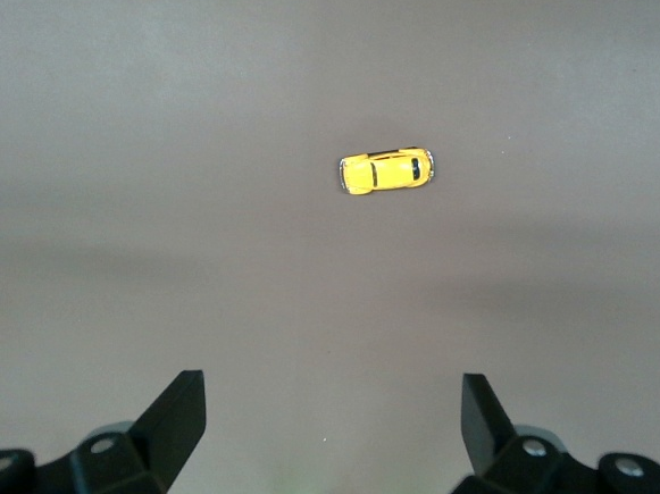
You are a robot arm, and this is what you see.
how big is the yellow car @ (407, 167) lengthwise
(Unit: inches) My estimate is 4.5in.
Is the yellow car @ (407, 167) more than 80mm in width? no
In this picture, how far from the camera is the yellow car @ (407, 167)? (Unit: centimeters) 51.6cm from the camera.
